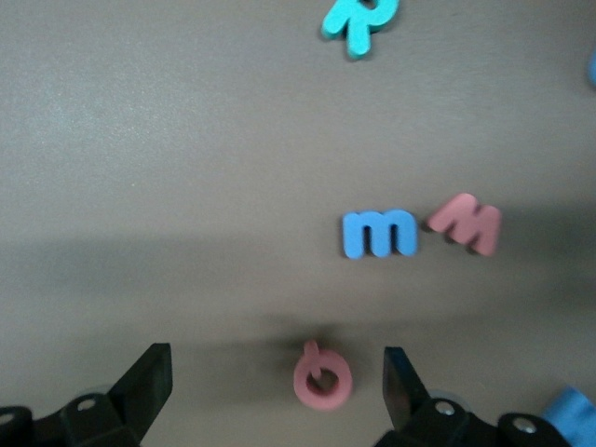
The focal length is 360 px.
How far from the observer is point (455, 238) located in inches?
7.18

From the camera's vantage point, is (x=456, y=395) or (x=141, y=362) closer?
(x=141, y=362)

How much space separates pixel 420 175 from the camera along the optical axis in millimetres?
185

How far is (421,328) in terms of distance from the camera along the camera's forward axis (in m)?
0.198

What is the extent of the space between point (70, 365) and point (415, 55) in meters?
0.255

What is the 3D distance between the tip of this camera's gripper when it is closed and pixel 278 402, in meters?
0.058

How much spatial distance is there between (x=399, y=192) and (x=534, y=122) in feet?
0.245

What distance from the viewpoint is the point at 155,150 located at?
0.617ft

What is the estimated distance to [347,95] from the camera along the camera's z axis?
0.181m

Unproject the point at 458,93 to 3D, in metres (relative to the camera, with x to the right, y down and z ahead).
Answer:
(0.079, -0.067, 0.179)

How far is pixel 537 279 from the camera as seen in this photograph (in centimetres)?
19.1

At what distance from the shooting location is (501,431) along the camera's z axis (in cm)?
9.6

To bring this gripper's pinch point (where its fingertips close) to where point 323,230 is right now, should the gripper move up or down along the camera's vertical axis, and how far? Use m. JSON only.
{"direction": "up", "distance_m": 0.061}

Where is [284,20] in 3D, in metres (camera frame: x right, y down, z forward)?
(-0.008, -0.102, 0.176)

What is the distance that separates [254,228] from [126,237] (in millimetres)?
71

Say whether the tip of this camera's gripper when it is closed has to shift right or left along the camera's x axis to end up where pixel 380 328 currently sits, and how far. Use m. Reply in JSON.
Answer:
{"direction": "right", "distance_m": 0.054}

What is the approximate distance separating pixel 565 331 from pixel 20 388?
313 millimetres

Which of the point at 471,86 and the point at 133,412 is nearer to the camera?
the point at 133,412

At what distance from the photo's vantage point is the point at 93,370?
0.208m

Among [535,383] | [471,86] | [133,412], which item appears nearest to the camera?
[133,412]

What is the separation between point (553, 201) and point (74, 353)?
0.276m

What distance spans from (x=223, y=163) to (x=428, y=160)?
106 mm

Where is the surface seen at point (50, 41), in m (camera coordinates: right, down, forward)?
(-0.127, -0.094, 0.182)

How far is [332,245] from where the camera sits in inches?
7.58

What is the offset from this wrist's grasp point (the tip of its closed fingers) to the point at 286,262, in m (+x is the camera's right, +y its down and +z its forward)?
(0.002, -0.044, 0.030)

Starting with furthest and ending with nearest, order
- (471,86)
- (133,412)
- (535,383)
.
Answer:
1. (535,383)
2. (471,86)
3. (133,412)
